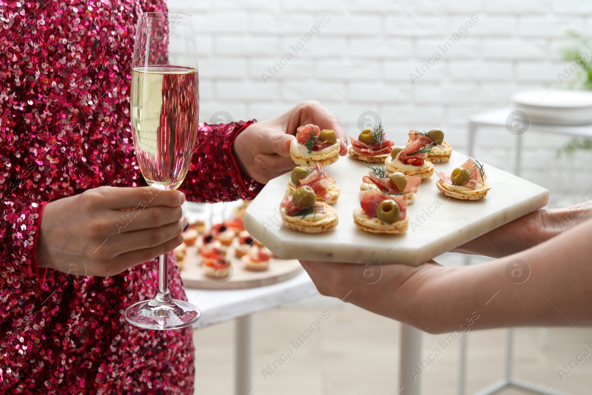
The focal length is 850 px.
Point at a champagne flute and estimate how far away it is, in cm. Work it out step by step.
Pixel: (165, 136)
Opposite edges: (162, 327), (165, 12)
Size in pixels = sqrt((165 - 162)**2 + (327 - 12)**2) = 315 px
Real size ~ 23.5 cm
Depth = focal length * real size / size in pixels = 850 * 23.5 / 315 = 63.4 cm
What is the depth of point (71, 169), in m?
0.718
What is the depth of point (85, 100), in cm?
71.8
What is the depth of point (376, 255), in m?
0.648
